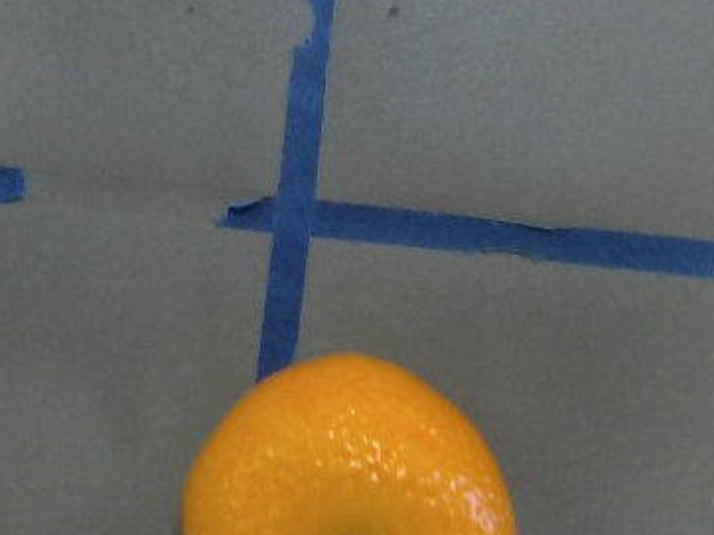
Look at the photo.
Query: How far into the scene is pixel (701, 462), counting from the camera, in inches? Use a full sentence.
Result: Looking through the camera, pixel (701, 462) is about 9.5 in away.
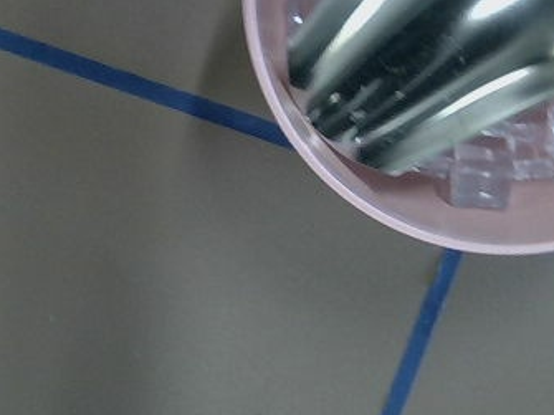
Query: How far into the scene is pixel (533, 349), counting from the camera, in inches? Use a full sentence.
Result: Looking through the camera, pixel (533, 349) is about 15.8 in away.
